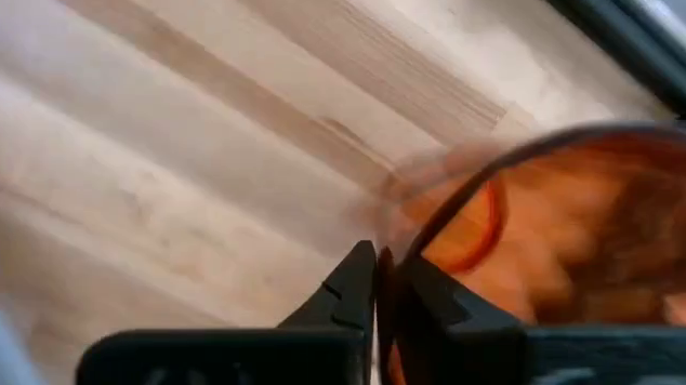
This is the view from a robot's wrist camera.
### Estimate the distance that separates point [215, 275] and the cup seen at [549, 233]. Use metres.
0.182 metres

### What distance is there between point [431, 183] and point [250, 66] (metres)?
0.107 metres

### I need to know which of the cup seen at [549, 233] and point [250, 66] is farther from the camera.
the cup seen at [549, 233]

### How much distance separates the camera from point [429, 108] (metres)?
0.179 metres

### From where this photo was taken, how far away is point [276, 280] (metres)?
0.183 metres

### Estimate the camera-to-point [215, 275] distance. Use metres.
0.178 metres

